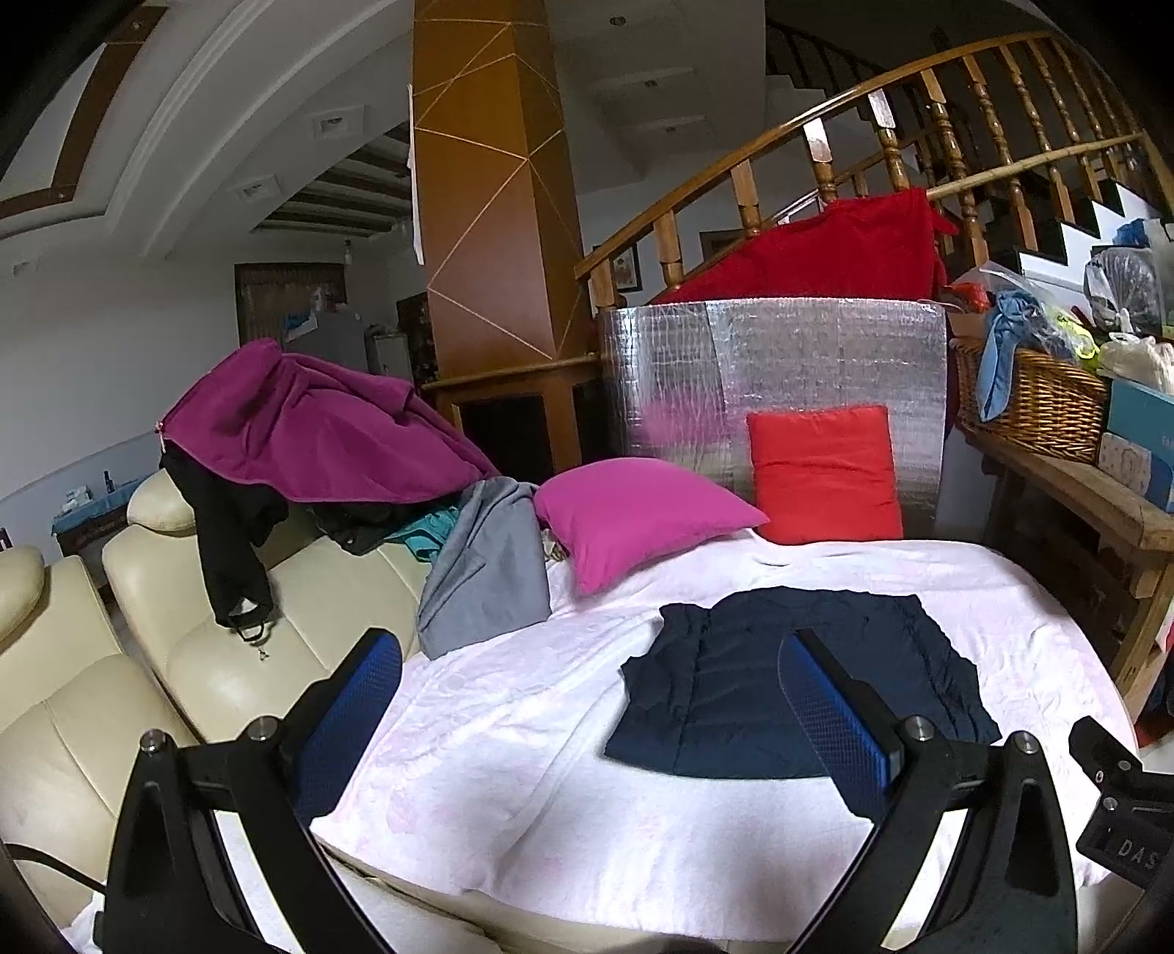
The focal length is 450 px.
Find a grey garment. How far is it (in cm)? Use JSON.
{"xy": [491, 565], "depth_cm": 87.7}
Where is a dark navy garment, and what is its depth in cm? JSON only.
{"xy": [737, 682], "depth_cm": 50.3}
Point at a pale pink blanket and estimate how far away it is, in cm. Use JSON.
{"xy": [557, 792], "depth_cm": 45.2}
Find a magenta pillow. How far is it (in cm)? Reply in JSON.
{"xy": [630, 514], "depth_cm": 83.7}
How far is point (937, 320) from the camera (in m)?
0.845
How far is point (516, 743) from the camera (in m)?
0.535
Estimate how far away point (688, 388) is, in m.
1.221
